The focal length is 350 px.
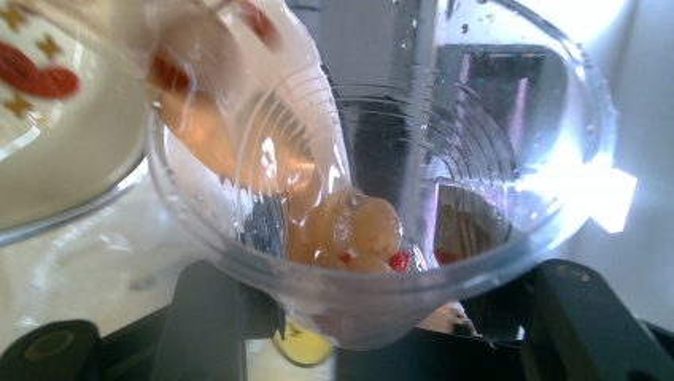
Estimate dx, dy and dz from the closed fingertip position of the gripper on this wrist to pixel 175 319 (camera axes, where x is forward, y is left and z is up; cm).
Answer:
(-5.6, 3.5, -1.5)

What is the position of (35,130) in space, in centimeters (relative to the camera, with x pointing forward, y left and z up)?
(10.9, 9.5, 1.9)

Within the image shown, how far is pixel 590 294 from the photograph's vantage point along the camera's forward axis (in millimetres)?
61

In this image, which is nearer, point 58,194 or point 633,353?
point 633,353

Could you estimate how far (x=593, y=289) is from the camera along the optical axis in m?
0.06

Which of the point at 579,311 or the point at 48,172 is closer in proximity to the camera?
the point at 579,311

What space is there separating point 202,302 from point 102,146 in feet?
0.28

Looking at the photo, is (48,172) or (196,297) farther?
(48,172)

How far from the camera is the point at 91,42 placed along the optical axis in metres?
0.12

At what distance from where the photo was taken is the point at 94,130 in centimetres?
11.6

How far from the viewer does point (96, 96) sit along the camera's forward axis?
0.12 m

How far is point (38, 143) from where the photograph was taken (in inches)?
4.26

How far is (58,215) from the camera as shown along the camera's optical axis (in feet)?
0.32

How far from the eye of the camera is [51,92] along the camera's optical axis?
11.1 centimetres

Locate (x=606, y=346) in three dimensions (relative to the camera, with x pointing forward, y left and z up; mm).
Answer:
(51, -40, -23)

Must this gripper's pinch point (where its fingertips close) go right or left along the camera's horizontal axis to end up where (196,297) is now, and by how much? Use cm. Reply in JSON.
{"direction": "left", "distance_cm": 3.4}

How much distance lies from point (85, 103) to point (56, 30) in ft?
0.08

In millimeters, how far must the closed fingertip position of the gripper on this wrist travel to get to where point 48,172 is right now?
98

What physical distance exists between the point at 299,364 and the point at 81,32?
29.0 cm

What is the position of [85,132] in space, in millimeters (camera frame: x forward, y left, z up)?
(115, 84, 19)

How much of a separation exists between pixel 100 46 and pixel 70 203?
0.186ft

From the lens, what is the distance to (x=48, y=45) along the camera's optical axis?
0.11m

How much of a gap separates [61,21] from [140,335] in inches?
4.29

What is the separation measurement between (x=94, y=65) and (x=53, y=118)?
2.2 centimetres
